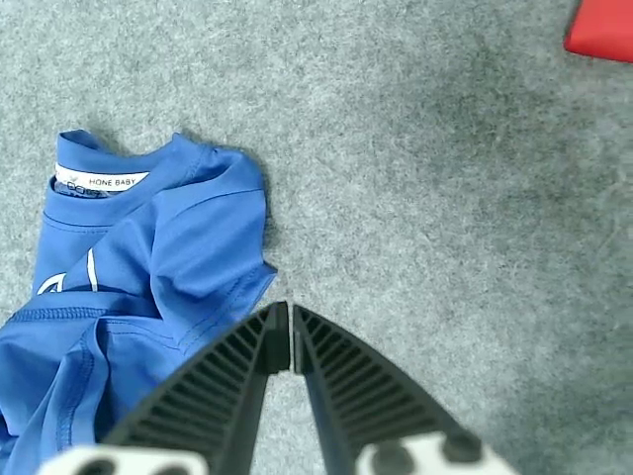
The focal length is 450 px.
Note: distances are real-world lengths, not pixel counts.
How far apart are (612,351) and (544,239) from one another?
6.9cm

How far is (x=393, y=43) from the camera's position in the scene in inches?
10.16

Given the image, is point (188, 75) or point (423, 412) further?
point (188, 75)

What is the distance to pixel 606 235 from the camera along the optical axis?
23.8cm

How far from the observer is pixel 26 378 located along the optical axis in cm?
26.1

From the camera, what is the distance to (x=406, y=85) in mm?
257

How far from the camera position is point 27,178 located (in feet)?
1.035

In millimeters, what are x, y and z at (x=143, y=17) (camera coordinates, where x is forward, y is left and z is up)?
(291, 111, 143)

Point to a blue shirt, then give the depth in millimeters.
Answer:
(128,287), 278 millimeters

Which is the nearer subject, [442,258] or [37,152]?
[442,258]

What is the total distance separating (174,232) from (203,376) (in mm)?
169

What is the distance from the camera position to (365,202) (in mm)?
264

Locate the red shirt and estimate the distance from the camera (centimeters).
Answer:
(604, 30), 22.3 centimeters

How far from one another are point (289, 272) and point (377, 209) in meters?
0.066

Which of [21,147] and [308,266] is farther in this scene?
[21,147]

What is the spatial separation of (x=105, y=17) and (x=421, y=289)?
0.270 meters

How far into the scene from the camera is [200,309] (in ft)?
0.849

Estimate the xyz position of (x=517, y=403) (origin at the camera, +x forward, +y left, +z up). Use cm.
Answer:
(25.0, -11.3, -9.2)

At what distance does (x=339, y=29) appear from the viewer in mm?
264
